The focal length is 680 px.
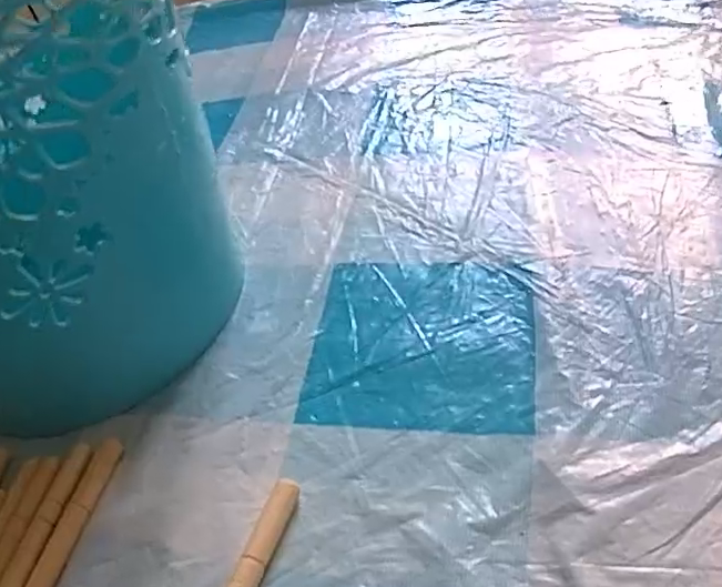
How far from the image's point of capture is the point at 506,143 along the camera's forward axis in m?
0.225

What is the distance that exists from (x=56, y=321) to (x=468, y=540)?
0.099 metres

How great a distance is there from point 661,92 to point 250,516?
0.217 meters

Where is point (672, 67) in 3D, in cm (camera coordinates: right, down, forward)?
(13.1, -9.9, 25.3)

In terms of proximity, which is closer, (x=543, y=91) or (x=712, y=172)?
(x=712, y=172)

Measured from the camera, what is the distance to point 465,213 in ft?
0.658

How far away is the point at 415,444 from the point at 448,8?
24.8 centimetres

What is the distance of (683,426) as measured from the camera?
137 millimetres

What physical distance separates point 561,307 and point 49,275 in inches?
4.72

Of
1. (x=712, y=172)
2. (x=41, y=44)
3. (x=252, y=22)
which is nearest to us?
(x=41, y=44)

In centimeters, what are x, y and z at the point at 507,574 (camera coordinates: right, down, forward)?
(2.9, 5.1, 11.9)

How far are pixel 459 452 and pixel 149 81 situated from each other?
10.1cm

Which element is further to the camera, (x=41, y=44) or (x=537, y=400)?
(x=537, y=400)

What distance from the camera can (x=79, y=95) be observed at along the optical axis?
0.387 ft

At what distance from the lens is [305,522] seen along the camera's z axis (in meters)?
0.134

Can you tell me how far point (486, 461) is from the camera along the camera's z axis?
138mm

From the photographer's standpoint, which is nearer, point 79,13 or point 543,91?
point 79,13

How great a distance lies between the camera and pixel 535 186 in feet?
0.673

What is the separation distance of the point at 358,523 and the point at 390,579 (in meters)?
0.015

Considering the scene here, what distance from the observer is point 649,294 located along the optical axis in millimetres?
167

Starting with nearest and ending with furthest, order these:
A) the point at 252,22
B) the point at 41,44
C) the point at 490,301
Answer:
the point at 41,44, the point at 490,301, the point at 252,22

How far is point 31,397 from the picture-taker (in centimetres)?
15.0

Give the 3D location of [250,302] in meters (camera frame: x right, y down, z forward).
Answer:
(-0.030, 0.002, 0.186)
